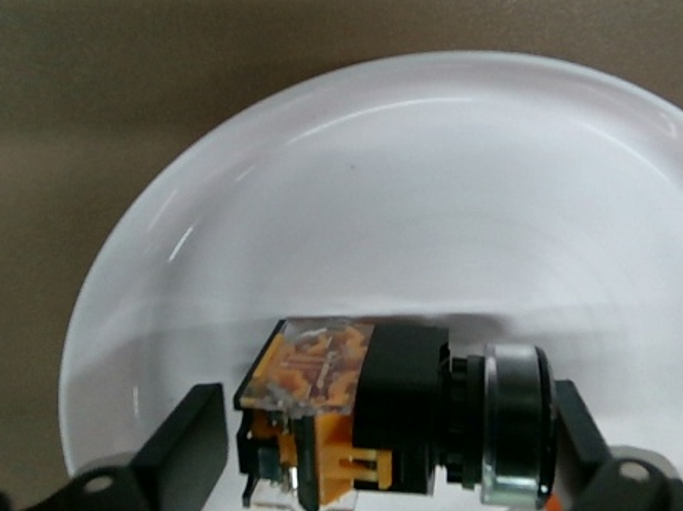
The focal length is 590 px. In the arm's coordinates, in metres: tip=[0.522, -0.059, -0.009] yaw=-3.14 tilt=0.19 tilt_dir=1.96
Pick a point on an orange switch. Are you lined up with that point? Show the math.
Orange switch: at (389, 416)
Spot straight below the gripper: (383, 396)
Error right in the image ≈ 0.001 m
Error up in the image ≈ 0.023 m, after correcting for the viewing angle (in raw pixels, the point is below the landing spot)
Image right, in the arm's axes = (cos(yaw), sin(yaw)) = (cos(-3.14), sin(-3.14)) = (-1.000, -0.002)
Image up, in the arm's axes = (-sin(yaw), cos(yaw)) = (0.002, -1.000)
Move = error right × image right + error up × image up = 0.001 × (-1.000, -0.002) + 0.023 × (0.002, -1.000) = (-0.001, -0.023) m
New position = tip + move = (0.522, -0.059) + (-0.001, -0.023) = (0.521, -0.082) m
Distance to move = √((-0.001)² + (-0.023)²) = 0.023 m
Lined up (within 0.02 m)? 0.023 ≥ 0.02, so no
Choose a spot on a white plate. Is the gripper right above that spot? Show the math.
White plate: at (435, 195)
Spot straight below the gripper: (383, 396)
Error right in the image ≈ 0.013 m
Error up in the image ≈ 0.060 m
Image right, in the arm's axes = (cos(yaw), sin(yaw)) = (cos(-3.14), sin(-3.14)) = (-1.000, -0.002)
Image up, in the arm's axes = (-sin(yaw), cos(yaw)) = (0.002, -1.000)
Move = error right × image right + error up × image up = 0.013 × (-1.000, -0.002) + 0.060 × (0.002, -1.000) = (-0.013, -0.060) m
New position = tip + move = (0.522, -0.059) + (-0.013, -0.060) = (0.509, -0.119) m
Distance to move = √((-0.013)² + (-0.060)²) = 0.061 m
Lined up (within 0.02 m)? 0.061 ≥ 0.02, so no
